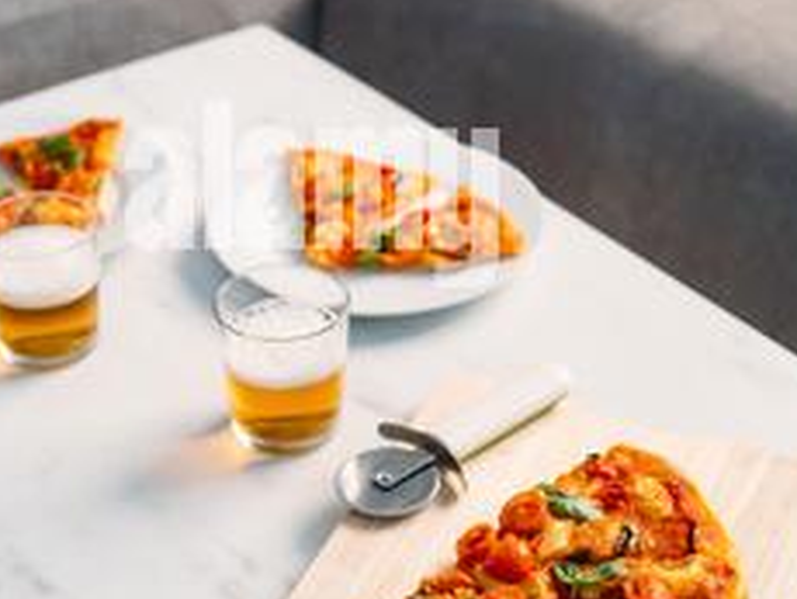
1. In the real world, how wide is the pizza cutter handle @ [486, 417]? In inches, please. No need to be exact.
~1 in
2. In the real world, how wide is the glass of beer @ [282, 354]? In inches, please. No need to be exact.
~3 in
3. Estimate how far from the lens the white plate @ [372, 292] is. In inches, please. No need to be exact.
~66 in
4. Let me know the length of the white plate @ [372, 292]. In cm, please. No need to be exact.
~22 cm
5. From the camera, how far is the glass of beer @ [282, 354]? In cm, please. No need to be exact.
~153 cm
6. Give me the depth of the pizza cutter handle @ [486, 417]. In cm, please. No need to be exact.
~153 cm
